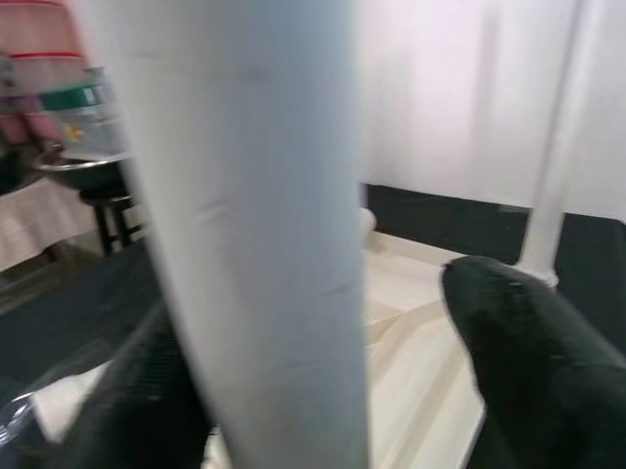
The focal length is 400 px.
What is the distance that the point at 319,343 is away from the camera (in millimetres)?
62

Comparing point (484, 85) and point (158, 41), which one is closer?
point (158, 41)

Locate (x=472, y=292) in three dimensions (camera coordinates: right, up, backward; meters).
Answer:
(0.032, -0.011, -0.083)

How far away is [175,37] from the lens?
5.0 cm

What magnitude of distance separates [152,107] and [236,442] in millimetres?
54

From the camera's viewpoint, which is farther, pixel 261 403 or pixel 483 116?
pixel 483 116

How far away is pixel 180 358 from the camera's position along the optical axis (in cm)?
6.4

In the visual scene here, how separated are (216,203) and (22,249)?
1154 mm

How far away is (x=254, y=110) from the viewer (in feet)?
0.177

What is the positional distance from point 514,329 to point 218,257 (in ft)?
0.171

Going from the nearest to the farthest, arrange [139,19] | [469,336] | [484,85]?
1. [139,19]
2. [469,336]
3. [484,85]

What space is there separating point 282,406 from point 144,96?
0.050 metres

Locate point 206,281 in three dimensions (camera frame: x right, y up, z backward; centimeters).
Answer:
(-1.7, -0.7, -6.3)

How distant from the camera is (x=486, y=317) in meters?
0.076

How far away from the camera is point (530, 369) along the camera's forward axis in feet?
0.218

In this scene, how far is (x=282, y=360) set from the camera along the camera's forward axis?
61 millimetres

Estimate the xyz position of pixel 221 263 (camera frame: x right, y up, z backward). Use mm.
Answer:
(-15, -4, -62)

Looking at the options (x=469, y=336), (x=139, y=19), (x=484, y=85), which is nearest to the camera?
(x=139, y=19)

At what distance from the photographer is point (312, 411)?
65 mm

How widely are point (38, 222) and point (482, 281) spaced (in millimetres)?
1158

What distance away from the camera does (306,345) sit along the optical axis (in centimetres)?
6.1

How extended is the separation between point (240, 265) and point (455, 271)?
5.3cm
